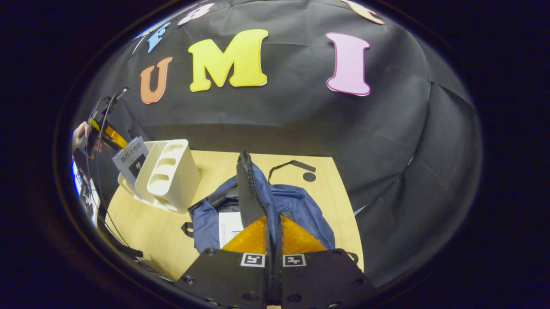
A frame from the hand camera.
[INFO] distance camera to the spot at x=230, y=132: 24.6 inches
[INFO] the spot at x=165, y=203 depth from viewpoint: 14.7 inches
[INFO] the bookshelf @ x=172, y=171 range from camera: 13.9 inches
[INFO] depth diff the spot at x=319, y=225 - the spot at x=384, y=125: -3.6 inches
